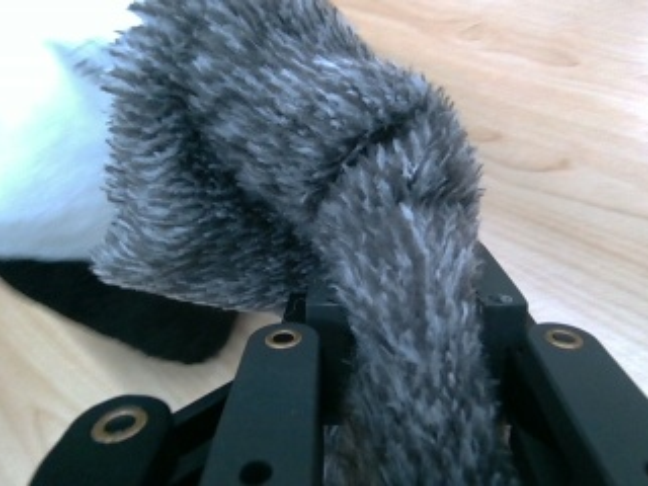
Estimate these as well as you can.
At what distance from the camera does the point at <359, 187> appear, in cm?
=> 8.2 centimetres
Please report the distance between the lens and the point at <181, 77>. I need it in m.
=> 0.087 metres
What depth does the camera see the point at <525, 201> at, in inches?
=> 7.3 inches
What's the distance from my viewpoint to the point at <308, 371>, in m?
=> 0.066 metres
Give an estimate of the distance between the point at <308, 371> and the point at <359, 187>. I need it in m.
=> 0.035 metres
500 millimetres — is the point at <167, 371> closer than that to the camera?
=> yes
